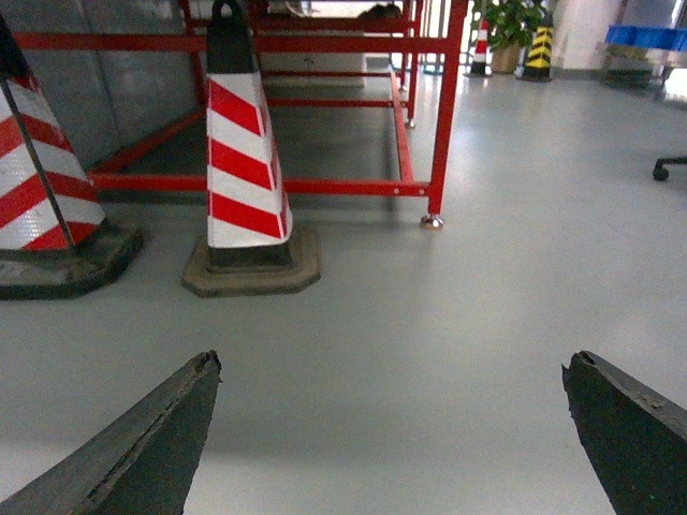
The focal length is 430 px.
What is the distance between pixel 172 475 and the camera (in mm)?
82

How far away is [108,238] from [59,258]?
0.14m

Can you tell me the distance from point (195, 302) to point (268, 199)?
31.6 centimetres

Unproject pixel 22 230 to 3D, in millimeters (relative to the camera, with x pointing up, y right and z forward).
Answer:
(93, -810, 1056)

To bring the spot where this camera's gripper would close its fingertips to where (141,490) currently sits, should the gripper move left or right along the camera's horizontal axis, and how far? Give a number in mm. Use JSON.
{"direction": "left", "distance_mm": 45}

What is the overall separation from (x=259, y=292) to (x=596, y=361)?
3.420ft

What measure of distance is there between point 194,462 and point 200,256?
1181mm

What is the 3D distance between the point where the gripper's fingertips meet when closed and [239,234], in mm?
1041

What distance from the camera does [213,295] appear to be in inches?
42.78

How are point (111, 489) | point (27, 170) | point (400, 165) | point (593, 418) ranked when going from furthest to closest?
point (400, 165)
point (27, 170)
point (593, 418)
point (111, 489)

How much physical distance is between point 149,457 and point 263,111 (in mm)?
1047

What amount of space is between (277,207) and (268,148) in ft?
0.48

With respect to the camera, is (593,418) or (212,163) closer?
(593,418)

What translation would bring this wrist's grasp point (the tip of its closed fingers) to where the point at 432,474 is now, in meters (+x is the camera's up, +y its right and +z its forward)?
(-0.316, 0.125, 0.597)

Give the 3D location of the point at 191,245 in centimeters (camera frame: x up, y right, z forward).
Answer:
(6.9, -49.0, 132.7)

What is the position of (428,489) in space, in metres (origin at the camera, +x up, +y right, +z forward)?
(-0.353, 0.125, 0.678)

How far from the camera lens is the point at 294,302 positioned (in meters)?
1.07

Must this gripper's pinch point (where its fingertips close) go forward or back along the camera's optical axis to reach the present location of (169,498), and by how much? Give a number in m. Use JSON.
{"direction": "back", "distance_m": 0.020}

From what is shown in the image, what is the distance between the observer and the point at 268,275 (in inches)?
44.15

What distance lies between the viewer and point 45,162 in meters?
1.01

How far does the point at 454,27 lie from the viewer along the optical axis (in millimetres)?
1104

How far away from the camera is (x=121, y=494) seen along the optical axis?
68 mm

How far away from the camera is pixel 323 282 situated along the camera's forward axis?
1.15 meters

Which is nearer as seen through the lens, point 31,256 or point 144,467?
point 144,467

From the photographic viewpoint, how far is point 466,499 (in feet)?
2.18

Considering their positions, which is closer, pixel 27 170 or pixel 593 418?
pixel 593 418

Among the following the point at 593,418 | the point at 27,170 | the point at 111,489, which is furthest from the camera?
the point at 27,170
